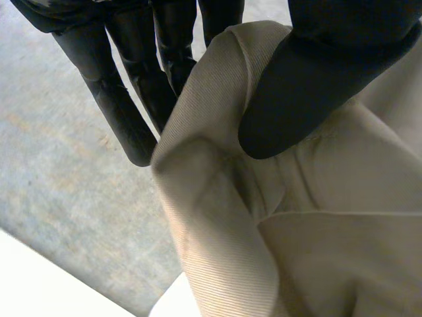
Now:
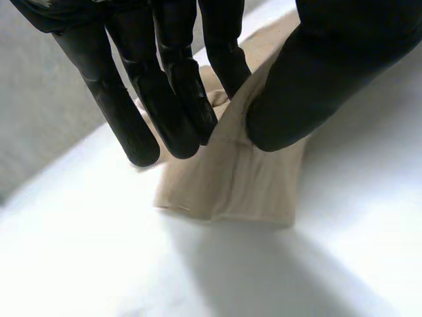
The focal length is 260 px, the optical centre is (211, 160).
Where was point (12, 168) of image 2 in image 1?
[150, 285]
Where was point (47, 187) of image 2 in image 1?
[182, 303]
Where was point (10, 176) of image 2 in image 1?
[149, 292]
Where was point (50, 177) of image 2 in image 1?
[182, 291]
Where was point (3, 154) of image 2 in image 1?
[143, 274]
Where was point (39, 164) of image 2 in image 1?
[170, 278]
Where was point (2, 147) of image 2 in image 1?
[143, 268]
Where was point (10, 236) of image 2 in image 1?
out of view
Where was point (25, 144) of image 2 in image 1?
[158, 262]
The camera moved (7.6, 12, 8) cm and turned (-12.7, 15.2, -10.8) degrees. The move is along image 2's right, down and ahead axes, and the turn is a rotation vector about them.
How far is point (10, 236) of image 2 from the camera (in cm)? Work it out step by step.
Same point in image 1: out of view, so can't triangulate
Estimated depth ≈ 53.1 cm
